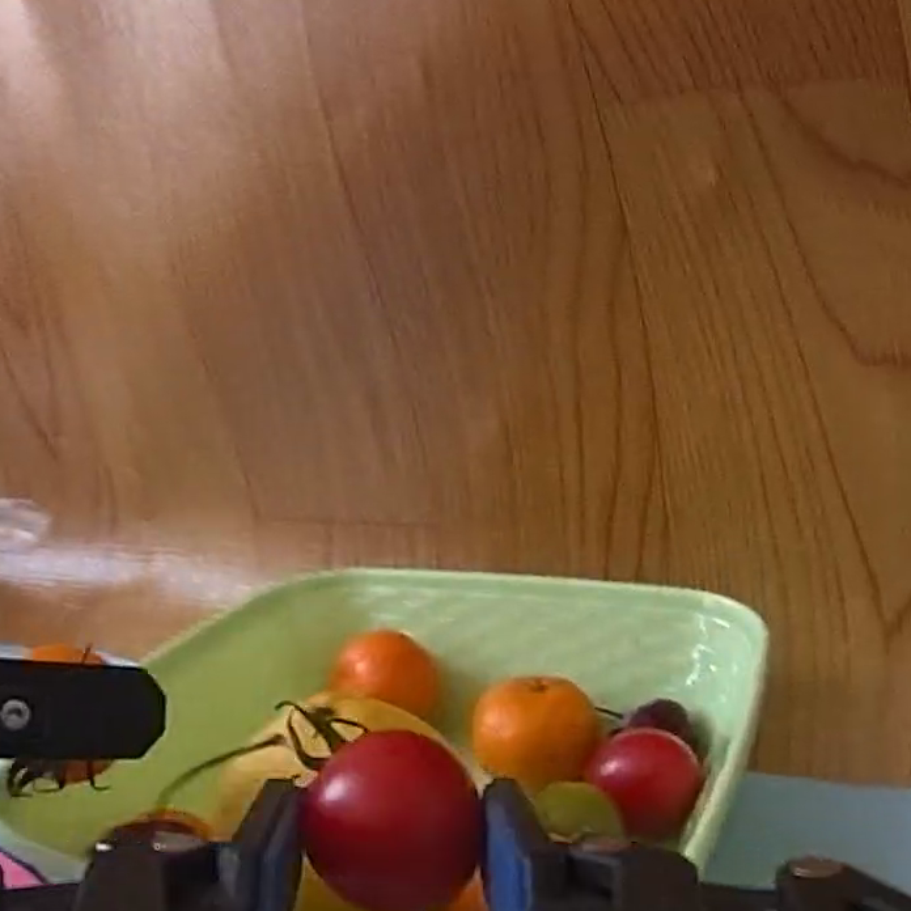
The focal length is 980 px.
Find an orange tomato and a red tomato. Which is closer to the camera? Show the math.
Orange tomato: pixel (392, 668), depth ≈ 29.2 cm
Red tomato: pixel (392, 821), depth ≈ 12.8 cm
Depths: 12.8 < 29.2
Closer: red tomato
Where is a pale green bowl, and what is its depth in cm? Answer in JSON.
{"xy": [639, 644], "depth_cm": 28.0}
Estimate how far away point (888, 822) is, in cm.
23.4
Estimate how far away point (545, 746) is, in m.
0.257
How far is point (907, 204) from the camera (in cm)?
21.5
